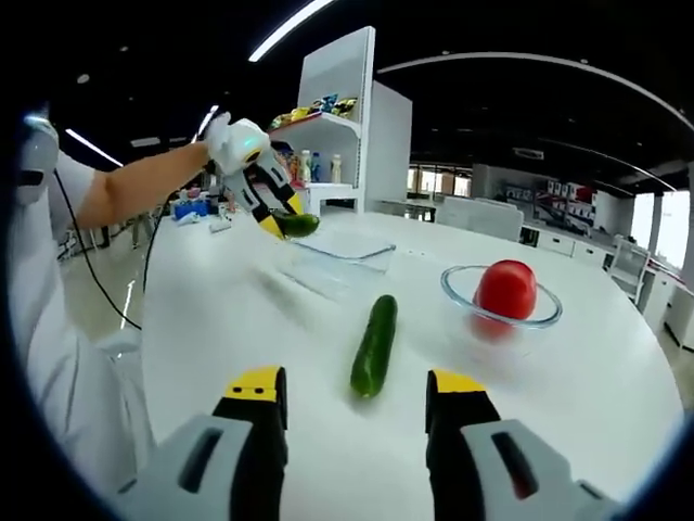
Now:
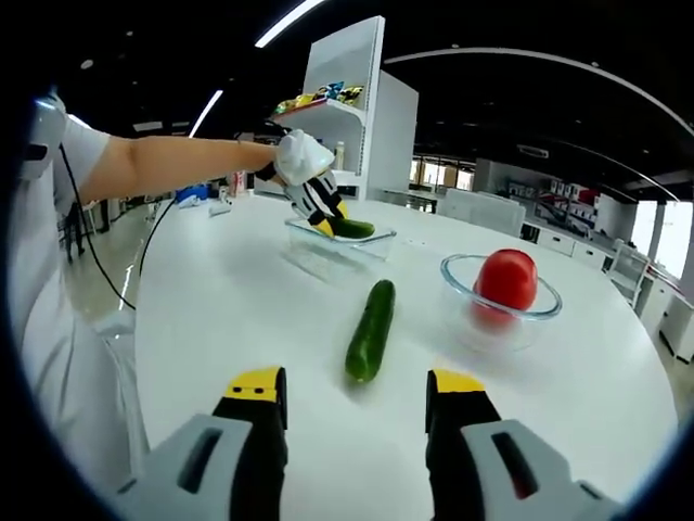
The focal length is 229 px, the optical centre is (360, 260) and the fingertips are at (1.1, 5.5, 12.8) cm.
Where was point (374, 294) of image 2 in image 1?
[376, 310]
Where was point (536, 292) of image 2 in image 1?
[535, 301]
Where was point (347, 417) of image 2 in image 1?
[352, 429]
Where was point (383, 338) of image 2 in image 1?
[387, 353]
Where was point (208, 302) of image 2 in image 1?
[212, 319]
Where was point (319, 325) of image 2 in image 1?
[323, 341]
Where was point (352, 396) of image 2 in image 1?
[358, 410]
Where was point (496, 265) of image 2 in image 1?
[494, 277]
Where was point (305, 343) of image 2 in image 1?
[310, 359]
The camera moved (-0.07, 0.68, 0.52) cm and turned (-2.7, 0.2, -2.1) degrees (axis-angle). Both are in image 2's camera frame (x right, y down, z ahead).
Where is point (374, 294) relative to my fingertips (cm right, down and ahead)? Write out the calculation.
In image 1: (376, 310)
Lens distortion: small
Corrected for the turn = (376, 310) rotated by (2.7, -0.2, 2.1) degrees = (373, 299)
Shift in y = 299 - 294 = 5 px, too small to triangulate
Estimated depth ~ 26.2 cm
Right of the camera = (x - centre x) * depth / focal length = (374 - 360) * 26.2 / 229 = 1.6 cm
Down from the camera = (y - centre y) * depth / focal length = (294 - 260) * 26.2 / 229 = 3.9 cm
From the fingertips = (right, down, depth) - fingertips = (1.6, 3.9, 26.2) - (1.1, 5.5, 12.8) = (0.5, -1.6, 13.4) cm
If I closed now, would that point be between the fingertips? no
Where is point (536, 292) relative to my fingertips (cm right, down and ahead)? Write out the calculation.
In image 1: (535, 301)
Lens distortion: too large to triangulate
Estimated depth ~ 18.1 cm
Right of the camera ~ 17.9 cm
Down from the camera ~ 3.2 cm
From the fingertips = (right, down, depth) - fingertips = (17.9, 3.2, 18.1) - (1.1, 5.5, 12.8) = (16.8, -2.3, 5.3) cm
If I closed now, would that point be between the fingertips? no
